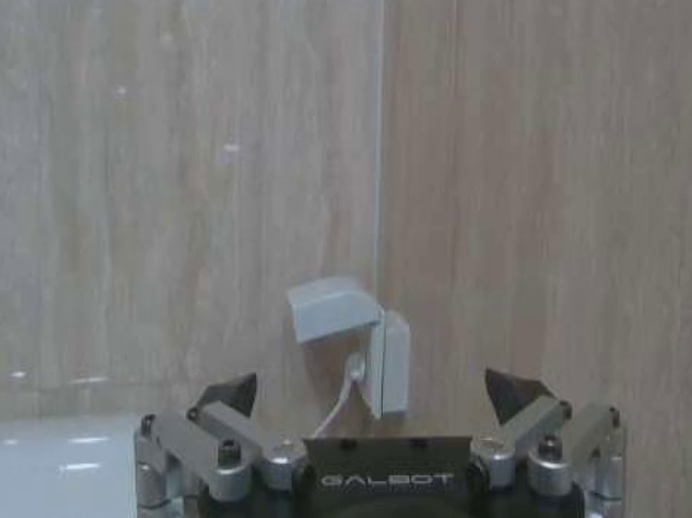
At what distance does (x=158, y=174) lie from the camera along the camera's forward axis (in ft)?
2.024

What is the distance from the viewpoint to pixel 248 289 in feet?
2.082

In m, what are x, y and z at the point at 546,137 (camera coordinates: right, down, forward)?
(0.160, -0.072, 0.371)

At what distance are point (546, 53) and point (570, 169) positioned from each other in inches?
3.05

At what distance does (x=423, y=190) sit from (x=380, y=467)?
51.0 centimetres

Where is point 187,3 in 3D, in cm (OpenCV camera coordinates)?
(-20.8, -25.3, 62.6)

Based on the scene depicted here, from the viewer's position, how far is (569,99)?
1.135ft

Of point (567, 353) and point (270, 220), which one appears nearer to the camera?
point (567, 353)

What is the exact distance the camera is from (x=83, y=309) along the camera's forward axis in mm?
598

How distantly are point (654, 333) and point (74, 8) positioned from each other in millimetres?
676

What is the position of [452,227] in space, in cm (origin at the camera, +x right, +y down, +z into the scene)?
(12.2, -2.7, 53.6)

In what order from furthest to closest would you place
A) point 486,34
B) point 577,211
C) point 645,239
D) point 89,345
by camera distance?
point 89,345 > point 486,34 > point 577,211 > point 645,239

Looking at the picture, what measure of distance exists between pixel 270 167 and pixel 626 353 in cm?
46.5

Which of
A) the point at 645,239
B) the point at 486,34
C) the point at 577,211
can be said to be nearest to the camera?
the point at 645,239

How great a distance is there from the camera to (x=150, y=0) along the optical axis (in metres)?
0.618

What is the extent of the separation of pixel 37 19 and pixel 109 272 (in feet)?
0.834

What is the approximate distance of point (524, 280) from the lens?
15.81 inches

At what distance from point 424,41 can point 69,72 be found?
1.480 ft

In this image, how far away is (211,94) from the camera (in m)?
0.630

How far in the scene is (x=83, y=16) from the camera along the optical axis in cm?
60.4

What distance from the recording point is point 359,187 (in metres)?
0.664

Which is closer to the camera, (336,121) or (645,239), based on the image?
(645,239)

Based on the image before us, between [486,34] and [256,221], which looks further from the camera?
[256,221]
